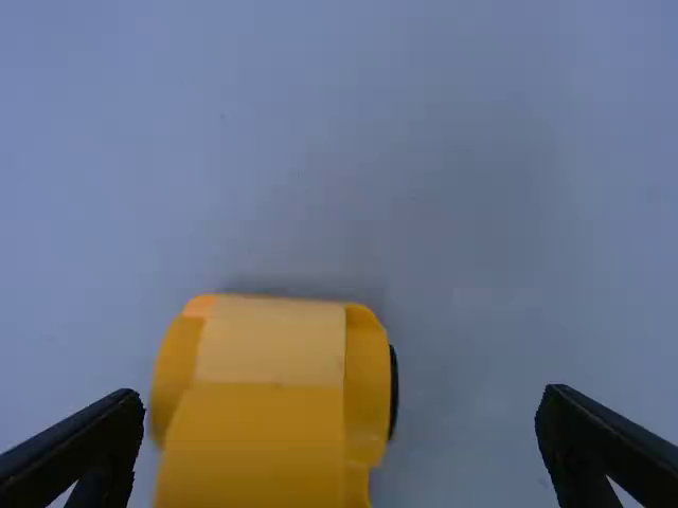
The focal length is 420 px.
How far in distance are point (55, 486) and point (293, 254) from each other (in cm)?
8.3

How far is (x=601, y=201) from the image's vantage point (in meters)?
0.139

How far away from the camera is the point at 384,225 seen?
135 millimetres

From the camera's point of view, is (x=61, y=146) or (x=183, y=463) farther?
(x=61, y=146)

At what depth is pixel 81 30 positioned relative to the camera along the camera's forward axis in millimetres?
130

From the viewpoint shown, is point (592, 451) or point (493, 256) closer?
point (592, 451)

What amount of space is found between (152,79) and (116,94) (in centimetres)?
1.2

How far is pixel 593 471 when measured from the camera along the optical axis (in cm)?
8.1

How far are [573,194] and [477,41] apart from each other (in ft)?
0.197

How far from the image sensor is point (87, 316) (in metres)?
0.131

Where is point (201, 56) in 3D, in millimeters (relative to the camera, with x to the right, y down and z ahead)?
(-44, -65, 132)

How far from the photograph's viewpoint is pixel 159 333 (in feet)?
0.433

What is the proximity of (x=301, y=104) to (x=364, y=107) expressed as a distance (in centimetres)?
2.0

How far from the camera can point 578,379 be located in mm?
139

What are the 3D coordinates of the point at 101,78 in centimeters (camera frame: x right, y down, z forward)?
(-7.6, -5.7, 13.1)

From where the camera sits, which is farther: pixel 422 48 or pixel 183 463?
pixel 422 48

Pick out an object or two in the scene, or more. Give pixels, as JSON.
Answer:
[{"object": "yellow taxi", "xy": [270, 424]}]

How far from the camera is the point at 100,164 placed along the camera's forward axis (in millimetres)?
131
